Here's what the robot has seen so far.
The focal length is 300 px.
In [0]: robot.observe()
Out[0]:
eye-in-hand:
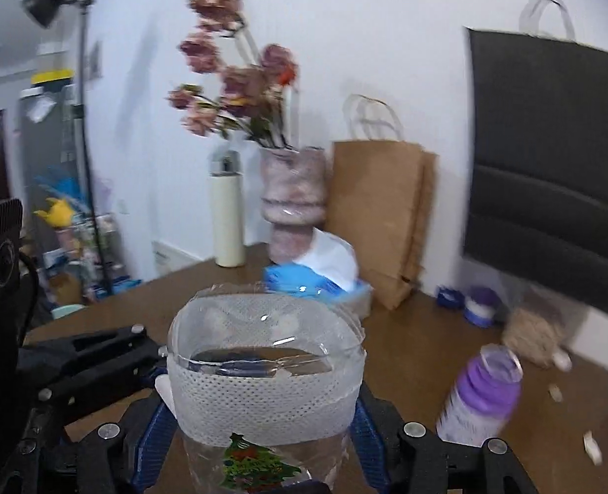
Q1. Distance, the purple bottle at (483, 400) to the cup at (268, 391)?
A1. 21.1 cm

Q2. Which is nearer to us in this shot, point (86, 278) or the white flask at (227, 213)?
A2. The white flask at (227, 213)

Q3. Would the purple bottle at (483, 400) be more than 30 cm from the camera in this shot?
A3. No

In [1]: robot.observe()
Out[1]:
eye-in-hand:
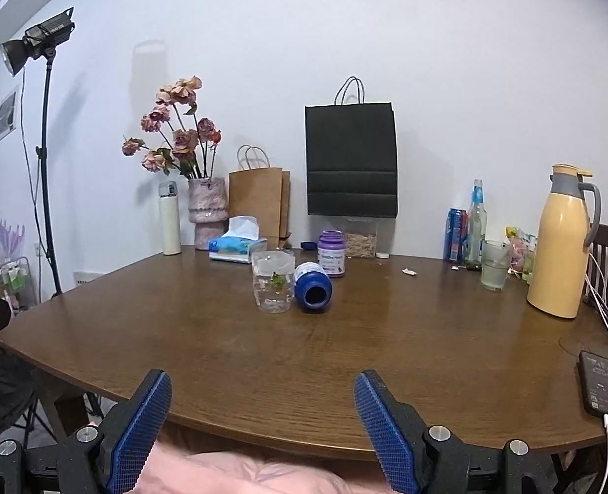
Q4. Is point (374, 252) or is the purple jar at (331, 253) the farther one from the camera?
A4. Point (374, 252)

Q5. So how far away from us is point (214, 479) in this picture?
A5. 19.2 cm

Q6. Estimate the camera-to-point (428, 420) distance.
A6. 23.2 cm

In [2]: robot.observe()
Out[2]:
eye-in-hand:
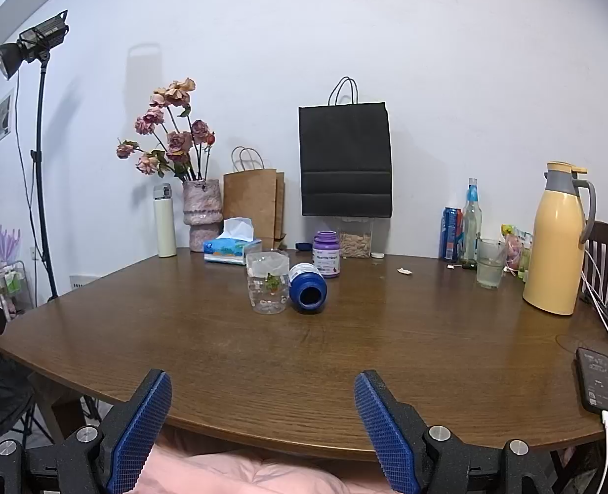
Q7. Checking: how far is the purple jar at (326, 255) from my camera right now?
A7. 65.3 cm

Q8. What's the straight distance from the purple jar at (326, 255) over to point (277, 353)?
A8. 33.2 cm

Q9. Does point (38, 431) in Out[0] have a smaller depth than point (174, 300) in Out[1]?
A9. Yes

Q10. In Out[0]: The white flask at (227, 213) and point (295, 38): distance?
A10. 41.8 cm

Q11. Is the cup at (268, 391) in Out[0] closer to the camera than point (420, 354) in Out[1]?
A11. Yes

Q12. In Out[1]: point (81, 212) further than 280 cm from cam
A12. No

